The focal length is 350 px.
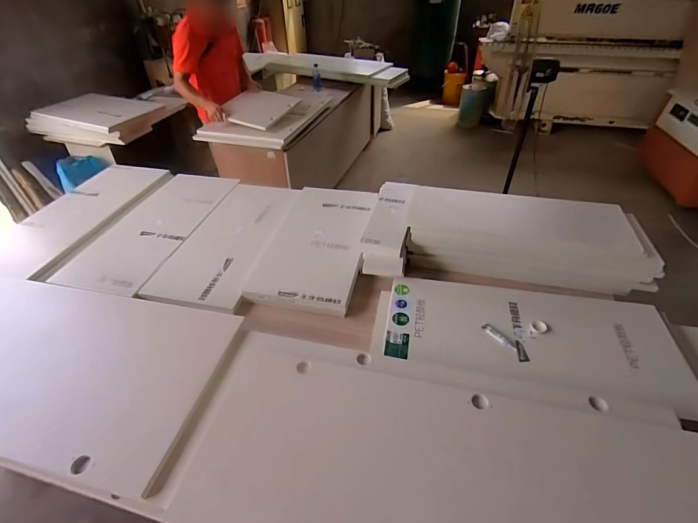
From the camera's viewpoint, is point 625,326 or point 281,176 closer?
point 625,326

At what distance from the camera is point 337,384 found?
87.3 centimetres

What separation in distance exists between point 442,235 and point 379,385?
725mm

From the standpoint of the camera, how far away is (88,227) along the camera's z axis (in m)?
1.546

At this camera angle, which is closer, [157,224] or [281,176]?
[157,224]

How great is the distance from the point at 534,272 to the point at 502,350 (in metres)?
0.523

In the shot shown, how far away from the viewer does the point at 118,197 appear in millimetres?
1686

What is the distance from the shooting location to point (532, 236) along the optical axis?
4.335ft

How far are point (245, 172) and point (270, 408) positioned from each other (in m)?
1.791

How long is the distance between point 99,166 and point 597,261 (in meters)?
2.797

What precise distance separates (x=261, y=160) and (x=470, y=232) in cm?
140.1

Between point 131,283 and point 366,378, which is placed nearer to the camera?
point 366,378

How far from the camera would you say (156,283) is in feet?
4.173

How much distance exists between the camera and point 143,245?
4.719 feet

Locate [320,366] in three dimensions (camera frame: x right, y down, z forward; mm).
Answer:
(-69, 256, 860)

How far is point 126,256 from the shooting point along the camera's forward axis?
1.390m

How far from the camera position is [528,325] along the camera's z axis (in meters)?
1.029

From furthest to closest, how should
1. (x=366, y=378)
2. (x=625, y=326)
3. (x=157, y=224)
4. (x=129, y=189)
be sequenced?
1. (x=129, y=189)
2. (x=157, y=224)
3. (x=625, y=326)
4. (x=366, y=378)

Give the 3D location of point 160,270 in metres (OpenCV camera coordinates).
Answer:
(-0.710, 0.035, 1.337)

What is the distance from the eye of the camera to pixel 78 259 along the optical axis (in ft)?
4.505

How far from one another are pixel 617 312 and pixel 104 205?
6.740 ft

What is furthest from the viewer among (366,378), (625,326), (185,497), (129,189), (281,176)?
(281,176)

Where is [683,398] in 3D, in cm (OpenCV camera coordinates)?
(78.7, 32.3, 83.8)
